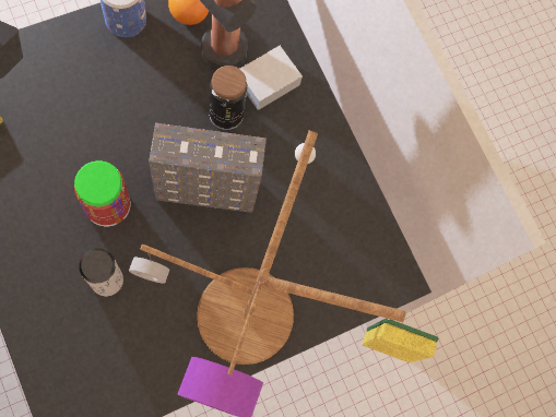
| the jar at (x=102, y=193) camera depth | 118 centimetres. |
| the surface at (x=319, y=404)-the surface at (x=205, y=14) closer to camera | The surface at (x=205, y=14). |
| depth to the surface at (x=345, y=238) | 134 centimetres. |
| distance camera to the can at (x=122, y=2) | 129 centimetres. |
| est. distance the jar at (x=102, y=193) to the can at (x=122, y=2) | 34 centimetres. |
